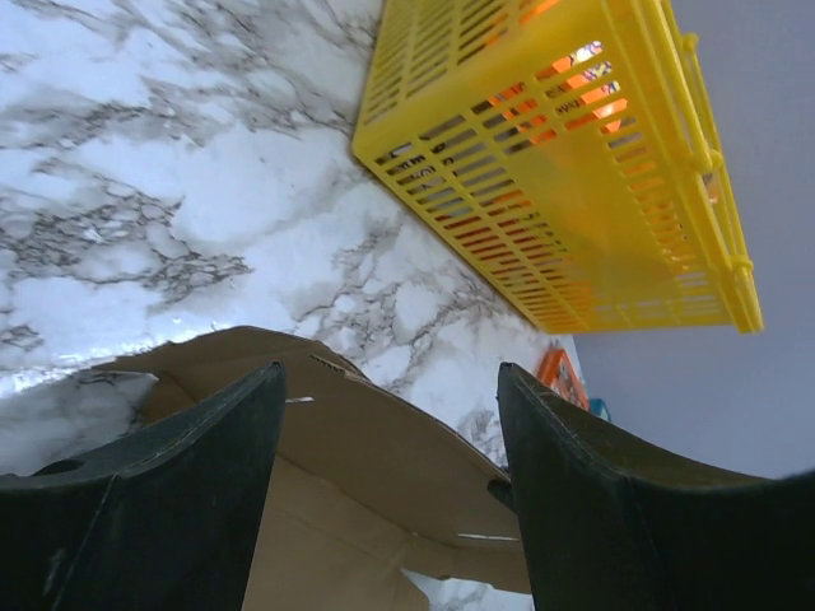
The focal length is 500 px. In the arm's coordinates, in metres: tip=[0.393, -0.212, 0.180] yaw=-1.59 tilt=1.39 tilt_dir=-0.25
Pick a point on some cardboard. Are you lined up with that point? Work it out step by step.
Cardboard: pixel (377, 489)
Going straight down, the gripper lands at: (140, 431)
Gap right in the image ≈ 0.128 m
Gap up in the image ≈ -0.022 m
Image right, in the arm's axes = (cos(yaw), sin(yaw)) = (cos(-1.59), sin(-1.59)) = (-0.019, -1.000)
Image up, in the arm's axes = (-sin(yaw), cos(yaw)) = (1.000, -0.019)
Move = gap right * image right + gap up * image up = 0.128 * (-0.019, -1.000) + (-0.022) * (1.000, -0.019) = (-0.024, -0.128) m
New position = tip + move = (0.393, -0.212) + (-0.024, -0.128) = (0.369, -0.340) m
Length of the move = sqrt((-0.024)^2 + (-0.128)^2) = 0.130 m
Lined up (within 0.02 m)? 0.130 >= 0.02, so no
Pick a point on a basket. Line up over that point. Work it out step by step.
Basket: pixel (544, 130)
Going straight down, the gripper lands at: (140, 431)
Gap right in the image ≈ 0.158 m
Gap up in the image ≈ 0.210 m
Image right, in the arm's axes = (cos(yaw), sin(yaw)) = (cos(-1.59), sin(-1.59)) = (-0.019, -1.000)
Image up, in the arm's axes = (-sin(yaw), cos(yaw)) = (1.000, -0.019)
Move = gap right * image right + gap up * image up = 0.158 * (-0.019, -1.000) + 0.210 * (1.000, -0.019) = (0.207, -0.162) m
New position = tip + move = (0.393, -0.212) + (0.207, -0.162) = (0.600, -0.374) m
Length of the move = sqrt(0.207^2 + (-0.162)^2) = 0.263 m
Already lined up (within 0.02 m)? 0.263 >= 0.02, so no
